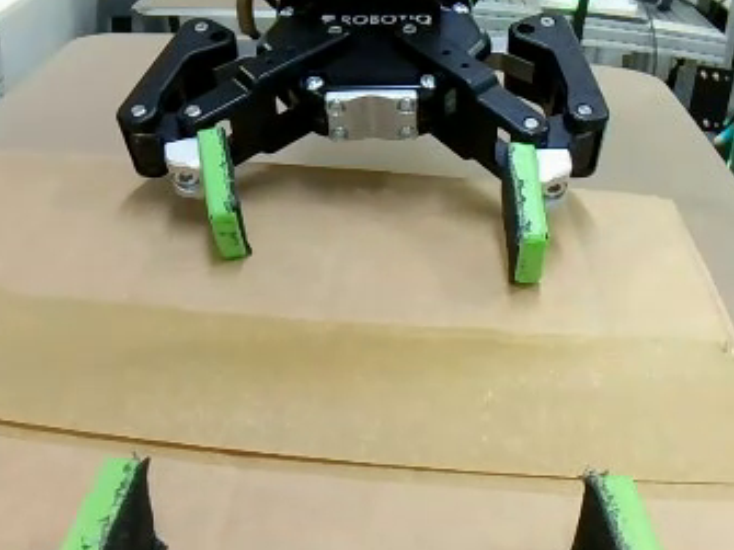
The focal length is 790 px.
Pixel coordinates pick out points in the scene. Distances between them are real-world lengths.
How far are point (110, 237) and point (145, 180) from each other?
0.117ft

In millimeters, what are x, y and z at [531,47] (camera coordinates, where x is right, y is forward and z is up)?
(57, 265, 79)

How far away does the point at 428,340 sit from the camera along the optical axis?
0.677ft

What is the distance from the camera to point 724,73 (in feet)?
5.15

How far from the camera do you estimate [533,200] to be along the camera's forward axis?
0.727ft

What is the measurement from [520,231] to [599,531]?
11.1 centimetres

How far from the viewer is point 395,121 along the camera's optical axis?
0.26 metres

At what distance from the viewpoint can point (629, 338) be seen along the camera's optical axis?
210 millimetres

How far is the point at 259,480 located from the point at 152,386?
42mm

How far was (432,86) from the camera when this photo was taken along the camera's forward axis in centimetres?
25.5

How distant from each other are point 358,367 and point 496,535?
6.3cm

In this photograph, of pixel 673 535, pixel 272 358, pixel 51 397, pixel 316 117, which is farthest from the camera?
pixel 316 117

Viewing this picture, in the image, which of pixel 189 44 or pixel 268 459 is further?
pixel 189 44

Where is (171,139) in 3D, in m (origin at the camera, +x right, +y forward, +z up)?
(-0.061, 0.243, 0.043)

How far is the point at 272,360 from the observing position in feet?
0.65

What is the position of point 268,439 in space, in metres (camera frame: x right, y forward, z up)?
(-0.021, 0.169, -0.036)

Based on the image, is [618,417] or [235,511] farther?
[618,417]

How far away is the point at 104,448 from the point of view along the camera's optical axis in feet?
0.54

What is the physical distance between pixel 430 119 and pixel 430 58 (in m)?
0.02

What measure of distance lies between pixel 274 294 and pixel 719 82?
164.3cm

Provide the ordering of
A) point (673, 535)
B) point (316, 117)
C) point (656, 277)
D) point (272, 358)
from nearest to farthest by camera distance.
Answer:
point (673, 535)
point (272, 358)
point (656, 277)
point (316, 117)

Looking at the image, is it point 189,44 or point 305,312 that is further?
point 189,44

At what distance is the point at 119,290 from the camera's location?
0.695 ft
